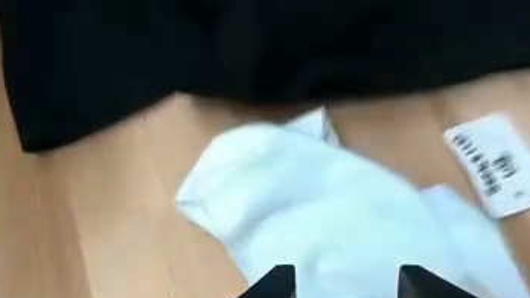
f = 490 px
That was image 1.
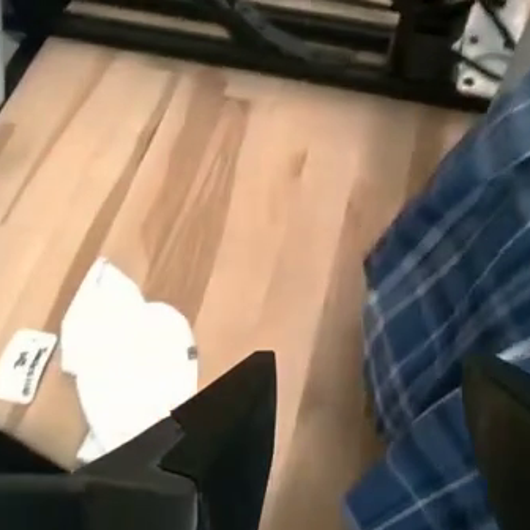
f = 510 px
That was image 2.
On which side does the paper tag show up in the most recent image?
Left.

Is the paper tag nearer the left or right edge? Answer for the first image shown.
Right.

